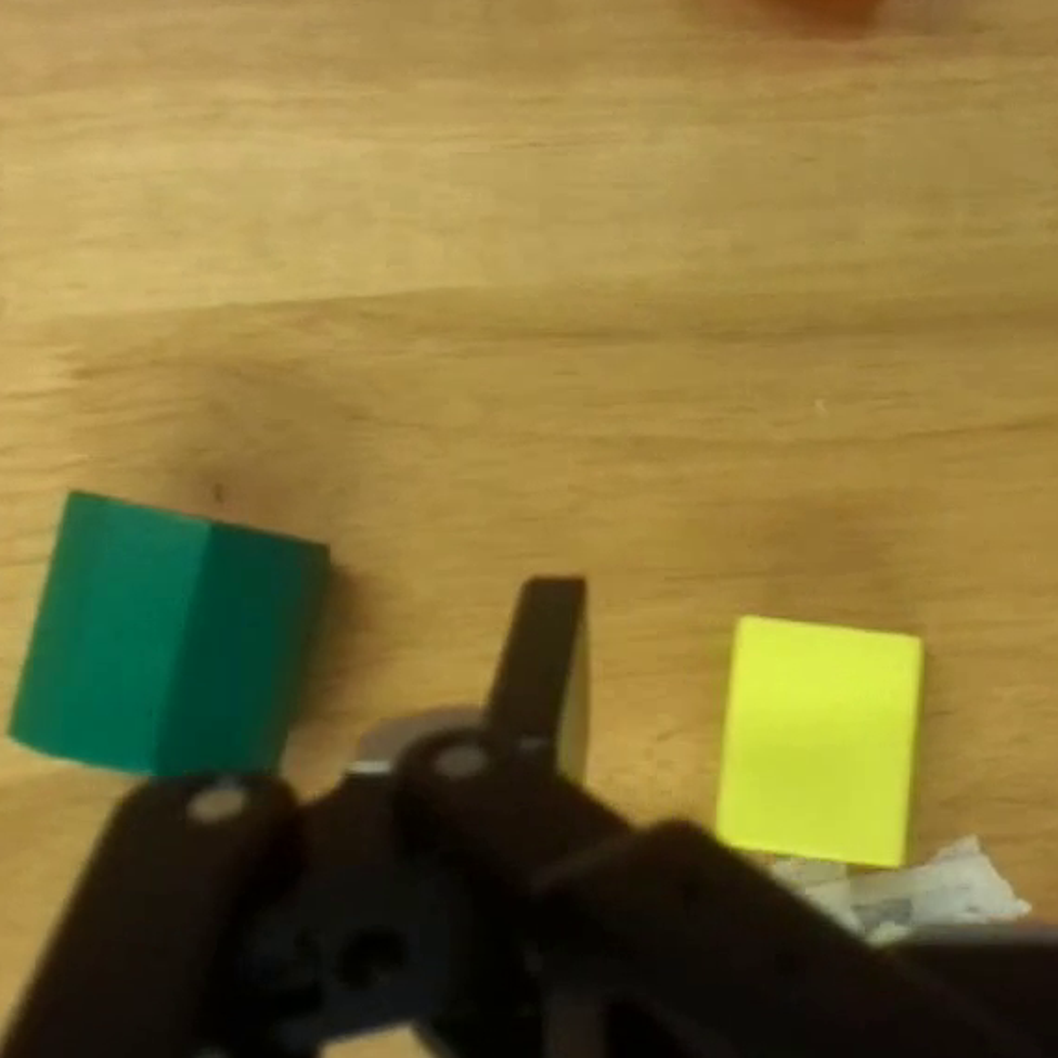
**I'm about to grab the yellow block @ (823, 680). How wide is it?**
2.8 cm

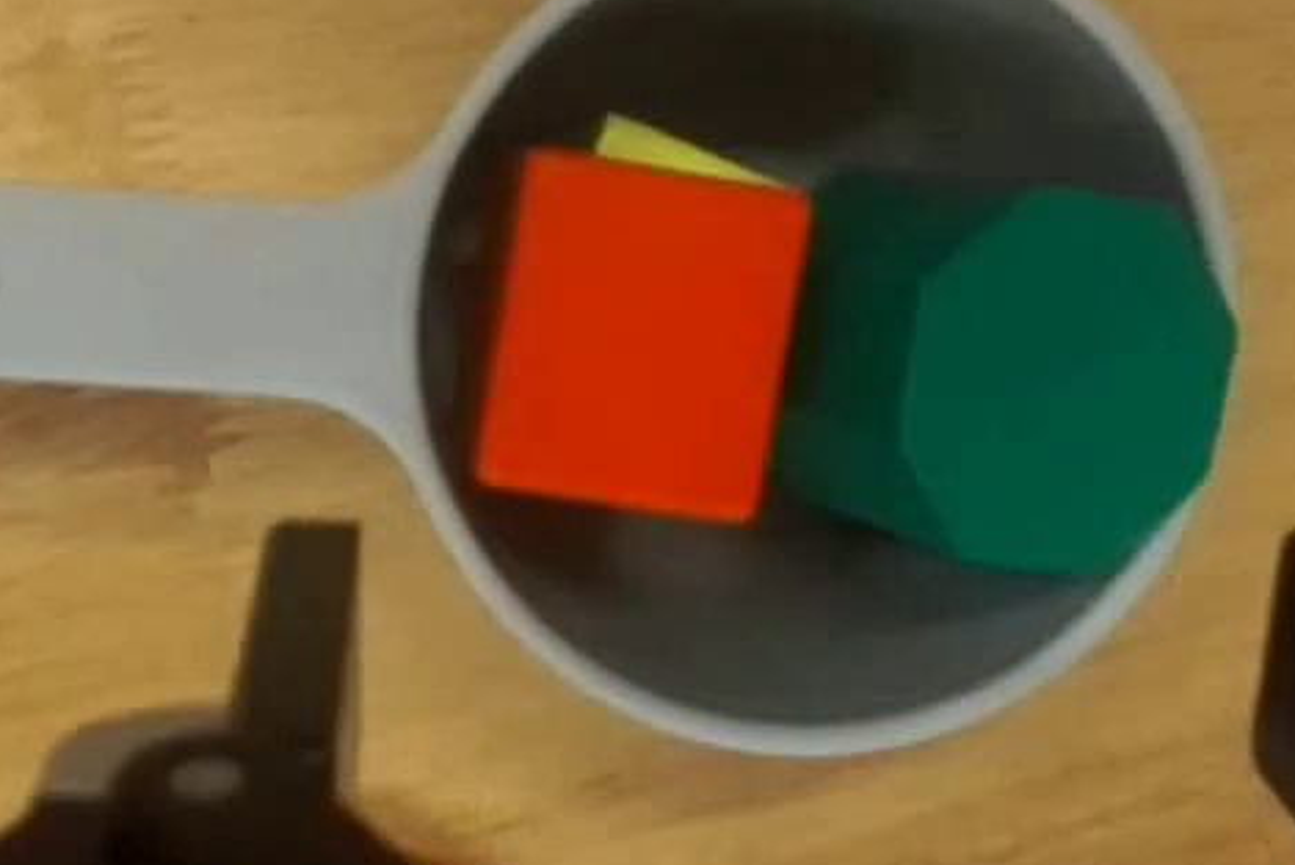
**I'm about to grab the red-orange cube. How wide is it?
(a) 20.6 cm
(b) 5.6 cm
(c) 2.9 cm
(d) 10.7 cm**
c

